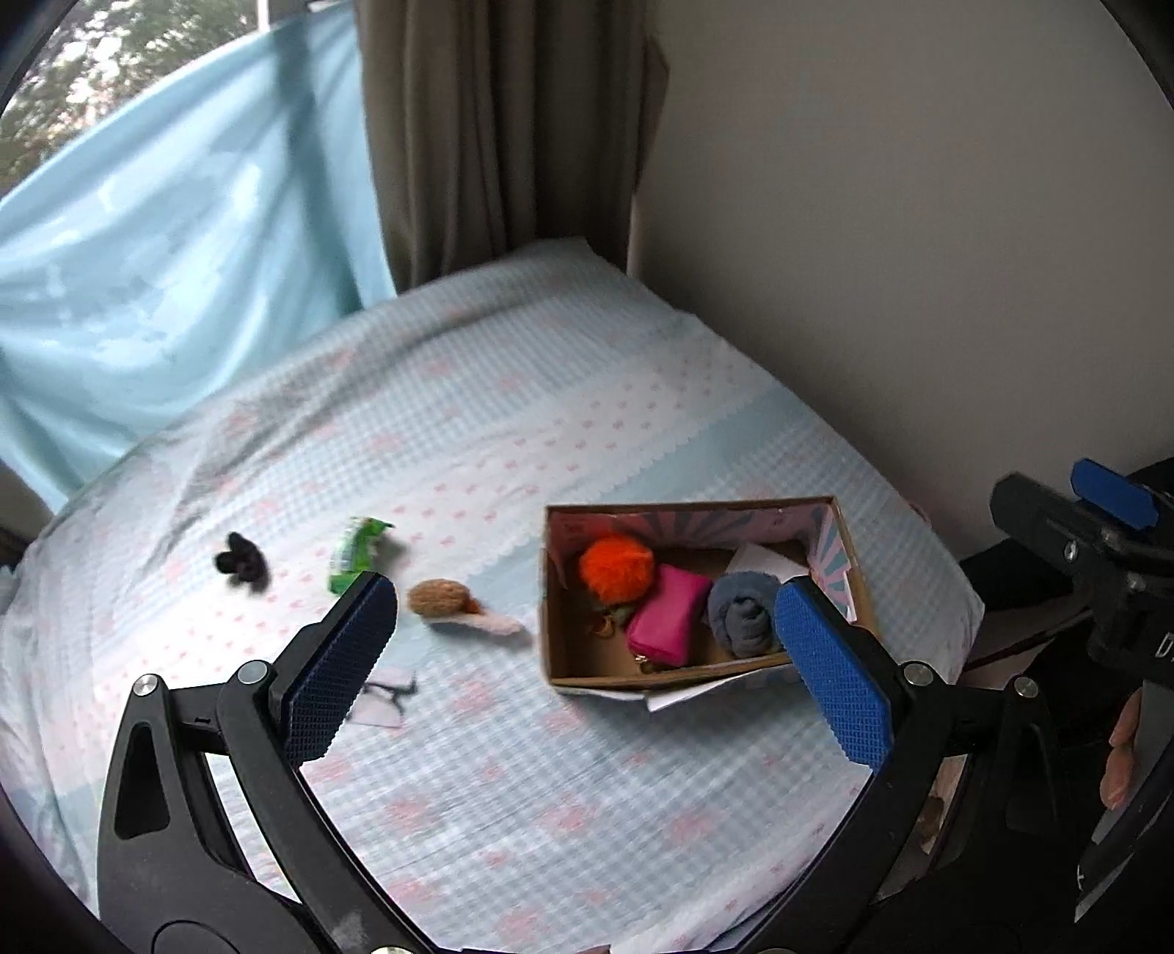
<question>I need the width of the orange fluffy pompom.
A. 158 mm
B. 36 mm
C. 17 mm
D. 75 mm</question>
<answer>D</answer>
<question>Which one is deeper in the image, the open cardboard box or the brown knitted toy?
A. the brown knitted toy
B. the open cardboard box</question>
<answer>A</answer>
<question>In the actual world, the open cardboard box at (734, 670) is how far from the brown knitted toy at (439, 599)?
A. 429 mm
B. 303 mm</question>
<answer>B</answer>
